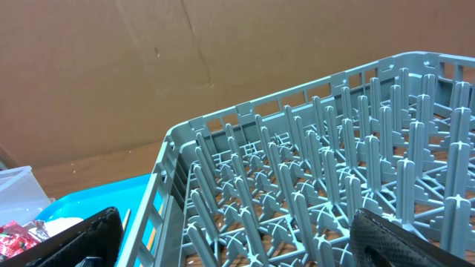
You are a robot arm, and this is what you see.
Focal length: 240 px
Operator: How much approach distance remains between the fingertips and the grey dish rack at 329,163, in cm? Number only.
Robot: 18.0
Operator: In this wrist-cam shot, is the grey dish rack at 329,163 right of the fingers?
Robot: yep
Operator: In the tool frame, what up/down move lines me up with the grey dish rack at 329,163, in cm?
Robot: 8.5 down
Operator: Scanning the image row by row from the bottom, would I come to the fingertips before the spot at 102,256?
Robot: nope
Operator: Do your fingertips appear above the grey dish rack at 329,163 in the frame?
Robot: nope
